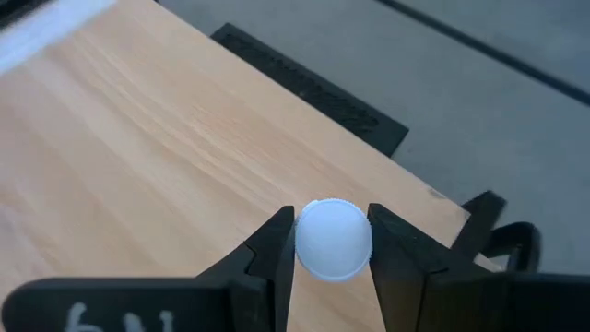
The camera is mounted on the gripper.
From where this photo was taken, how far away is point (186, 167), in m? From the viewpoint of this photo, point (186, 167) is 0.210 m away.
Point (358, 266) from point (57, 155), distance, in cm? The real-world distance between point (358, 266) and point (57, 155) is approximately 23.2 cm.
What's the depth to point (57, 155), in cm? The camera sees point (57, 155) at a depth of 21.6 cm.
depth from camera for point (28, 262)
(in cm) Point (28, 262) is at a depth of 18.6 cm.
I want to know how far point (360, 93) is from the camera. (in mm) Seen from the camera, point (360, 93) lies at a depth of 1442 mm.
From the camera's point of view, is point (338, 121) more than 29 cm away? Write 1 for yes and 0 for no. 1
